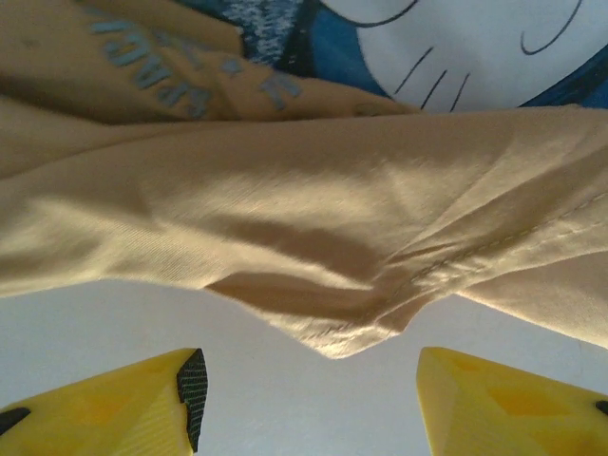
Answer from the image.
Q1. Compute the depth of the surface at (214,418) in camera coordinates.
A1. 0.139 metres.

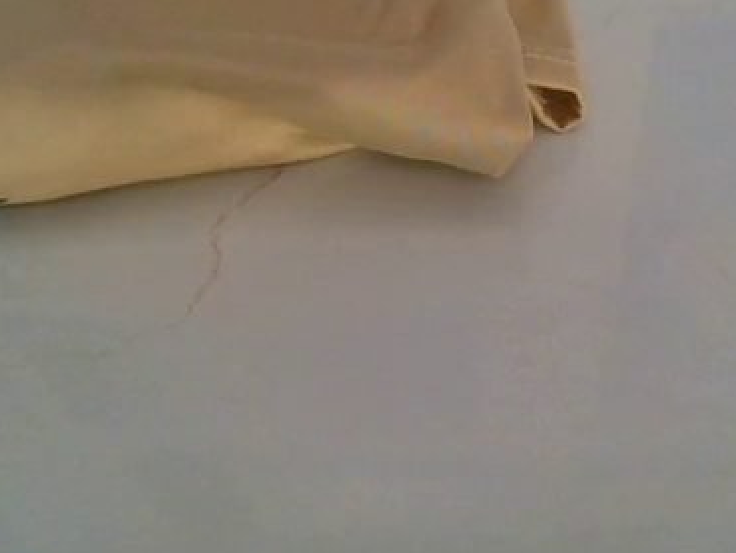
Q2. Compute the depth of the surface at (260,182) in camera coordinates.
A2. 0.230 metres.

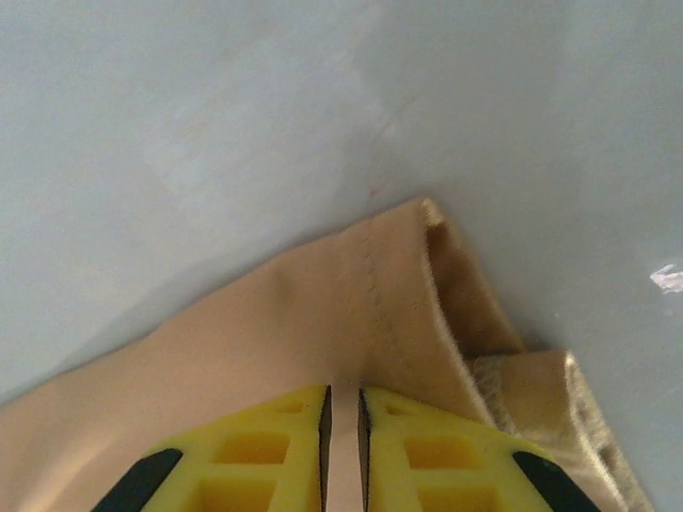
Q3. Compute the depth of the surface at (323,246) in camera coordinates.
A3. 0.087 metres.

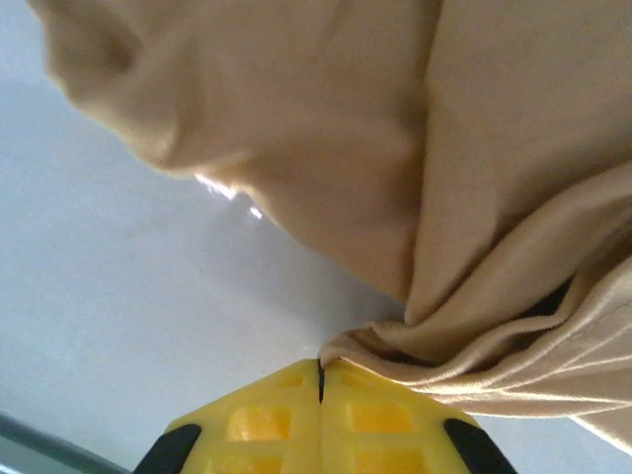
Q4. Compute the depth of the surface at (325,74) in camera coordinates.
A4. 0.076 metres.

